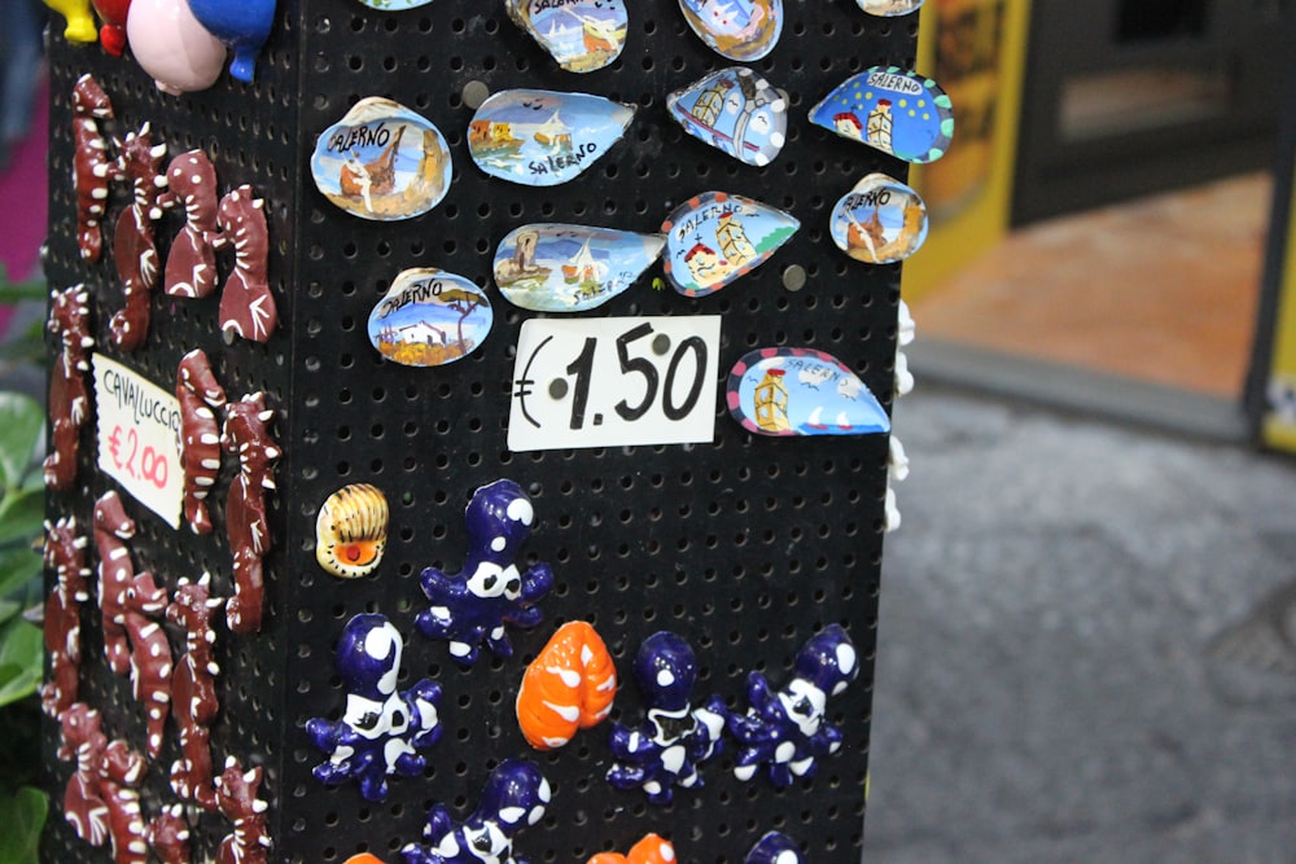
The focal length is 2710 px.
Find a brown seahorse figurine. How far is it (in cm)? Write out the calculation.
Position in the image: (249, 504)
Edge pixels: (246, 631), (254, 393)
Apparent size = √((254 - 246)² + (631 - 393)²) = 238 px
Physical size ≈ 7.3 cm
Depth = focal length · physical size / apparent size = 2710 · 7.3 / 238 = 83.1 cm
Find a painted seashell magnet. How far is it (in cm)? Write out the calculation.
Position in the image: (570, 266)
Edge pixels: (495, 273), (660, 255)
Apparent size = √((660 - 495)² + (273 - 255)²) = 166 px
Physical size ≈ 5.1 cm
Depth = focal length · physical size / apparent size = 2710 · 5.1 / 166 = 83.3 cm
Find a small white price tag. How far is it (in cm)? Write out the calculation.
Position in the image: (614, 382)
Edge pixels: (513, 395), (716, 369)
Apparent size = √((716 - 513)² + (395 - 369)²) = 205 px
Physical size ≈ 6.5 cm
Depth = focal length · physical size / apparent size = 2710 · 6.5 / 205 = 85.9 cm
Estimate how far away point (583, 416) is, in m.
0.861
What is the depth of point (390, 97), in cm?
80.1
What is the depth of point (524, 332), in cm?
84.2
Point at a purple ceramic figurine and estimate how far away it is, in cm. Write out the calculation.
Position in the image: (375, 713)
Edge pixels: (371, 799), (380, 615)
Apparent size = √((380 - 371)² + (799 - 615)²) = 184 px
Physical size ≈ 5.8 cm
Depth = focal length · physical size / apparent size = 2710 · 5.8 / 184 = 85.4 cm
